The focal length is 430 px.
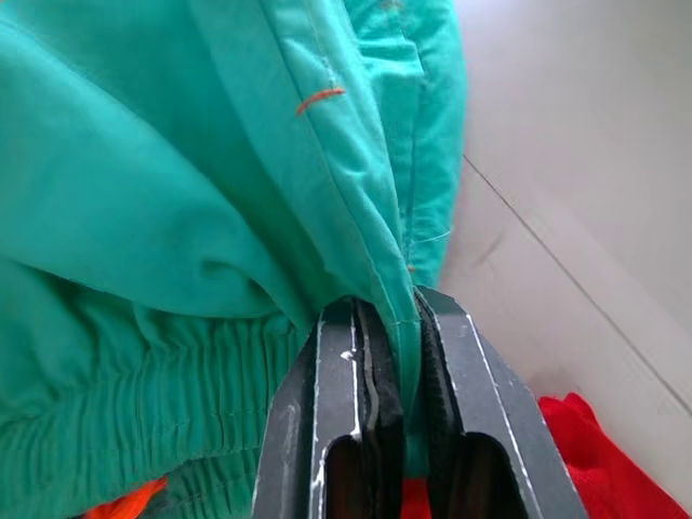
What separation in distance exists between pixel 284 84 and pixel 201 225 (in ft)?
0.127

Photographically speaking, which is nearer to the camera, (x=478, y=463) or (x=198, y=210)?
(x=478, y=463)

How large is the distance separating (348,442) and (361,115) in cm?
5.8

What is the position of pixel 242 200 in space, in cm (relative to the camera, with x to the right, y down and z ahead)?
(-2.5, -1.3, 10.0)

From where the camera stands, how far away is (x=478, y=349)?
69mm

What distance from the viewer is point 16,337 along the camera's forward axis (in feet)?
0.345

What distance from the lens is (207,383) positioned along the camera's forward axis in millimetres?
102

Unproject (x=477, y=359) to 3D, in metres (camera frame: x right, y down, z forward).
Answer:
(0.021, 0.016, 0.067)

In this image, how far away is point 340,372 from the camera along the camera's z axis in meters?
0.065

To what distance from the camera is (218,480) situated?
0.328 ft

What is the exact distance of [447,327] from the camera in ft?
0.235

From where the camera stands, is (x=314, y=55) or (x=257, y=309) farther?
(x=257, y=309)

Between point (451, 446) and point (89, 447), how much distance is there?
0.089 metres

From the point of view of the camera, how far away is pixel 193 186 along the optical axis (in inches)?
3.76

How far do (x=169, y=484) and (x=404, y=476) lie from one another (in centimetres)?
6.3

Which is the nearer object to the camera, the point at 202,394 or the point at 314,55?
the point at 314,55

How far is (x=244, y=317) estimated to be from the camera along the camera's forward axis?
100 millimetres

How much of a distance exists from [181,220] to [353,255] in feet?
0.144

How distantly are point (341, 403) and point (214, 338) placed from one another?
53 mm

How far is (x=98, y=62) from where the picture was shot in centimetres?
10.0

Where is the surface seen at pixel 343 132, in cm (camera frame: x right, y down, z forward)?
(-0.1, -2.2, 7.5)
